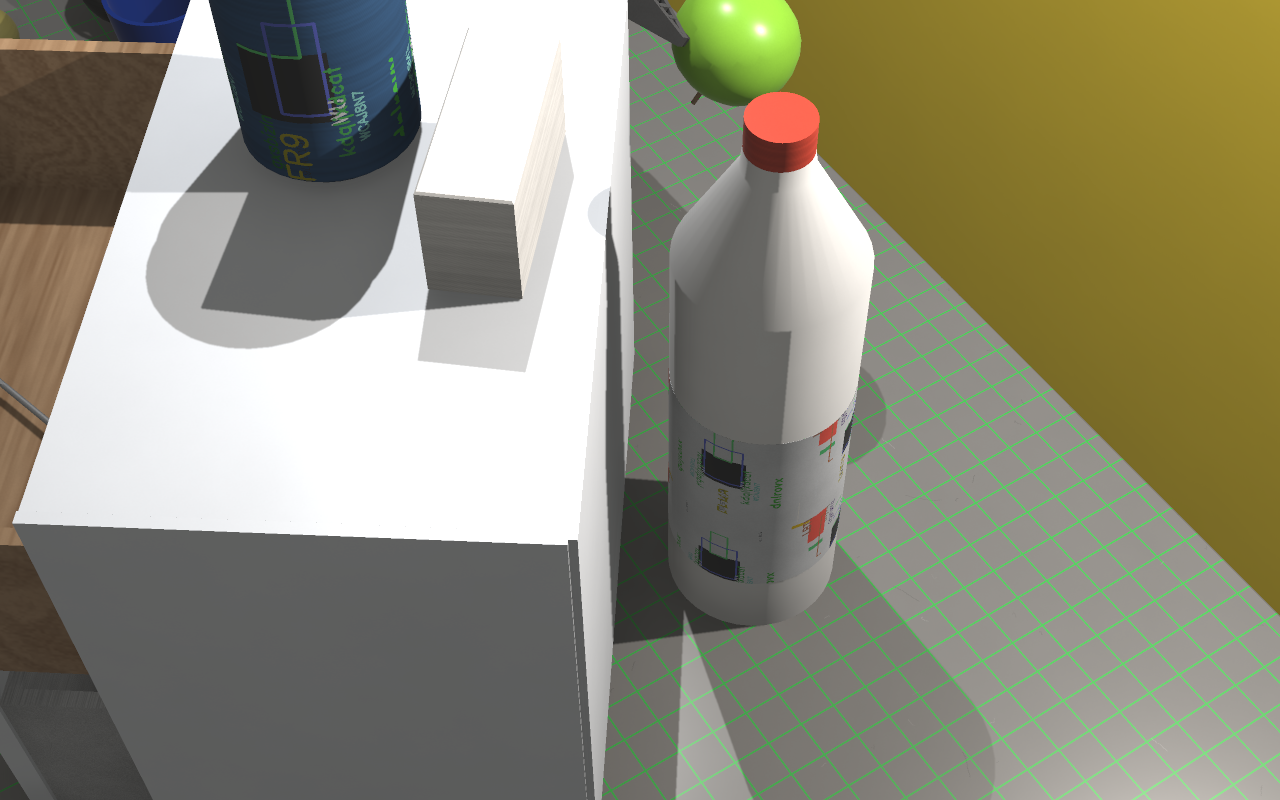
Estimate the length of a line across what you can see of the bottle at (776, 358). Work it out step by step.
True span ≈ 8.5 cm
Endpoints: (669, 358), (860, 359)
Apparent span = sqrt((860 - 669)^2 + (359 - 358)^2) = 191 px
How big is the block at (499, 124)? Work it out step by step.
True span ≈ 11.2 cm
Endpoints: (456, 291), (523, 32)
Apparent span = sqrt((523 - 456)^2 + (291 - 32)^2) = 268 px
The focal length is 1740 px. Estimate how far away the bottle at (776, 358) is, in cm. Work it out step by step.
Distance = focal length * true span / apparent span = 1740 * 8.5 / 191 = 77.4 cm
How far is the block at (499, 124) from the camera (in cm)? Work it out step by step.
Distance = focal length * true span / apparent span = 1740 * 11.2 / 268 = 72.7 cm
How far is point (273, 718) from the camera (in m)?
0.739
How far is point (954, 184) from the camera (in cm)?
124.0
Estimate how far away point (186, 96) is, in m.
0.777
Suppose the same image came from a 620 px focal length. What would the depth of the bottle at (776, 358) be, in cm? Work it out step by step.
Distance = focal length * true span / apparent span = 620 * 8.5 / 191 = 27.6 cm
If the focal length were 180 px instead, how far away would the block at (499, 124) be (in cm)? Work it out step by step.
Distance = focal length * true span / apparent span = 180 * 11.2 / 268 = 7.5 cm
